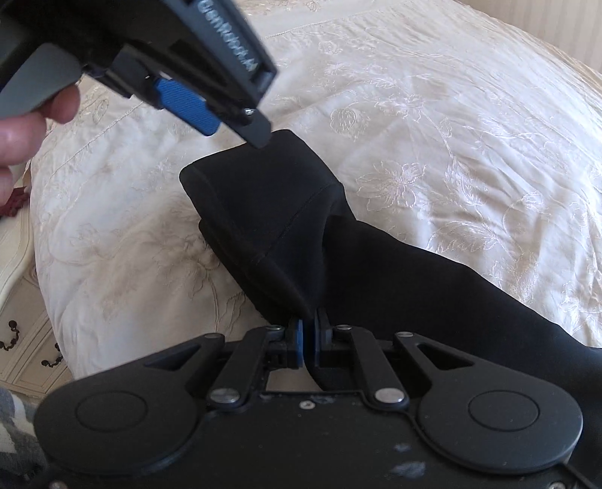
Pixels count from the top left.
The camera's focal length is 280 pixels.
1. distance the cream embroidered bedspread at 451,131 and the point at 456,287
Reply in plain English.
distance from the cream embroidered bedspread at 451,131 to the point at 456,287 is roughly 23.9 centimeters
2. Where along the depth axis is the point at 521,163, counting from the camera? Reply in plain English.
The range from the camera to the point at 521,163 is 27.7 centimeters.
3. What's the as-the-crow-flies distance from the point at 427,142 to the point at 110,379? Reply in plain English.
The vector from the point at 427,142 to the point at 110,379 has a length of 35.3 centimeters.
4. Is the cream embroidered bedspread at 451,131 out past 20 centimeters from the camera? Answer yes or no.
Yes.
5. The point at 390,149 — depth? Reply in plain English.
The distance between the lens and the point at 390,149 is 29.9 centimeters.
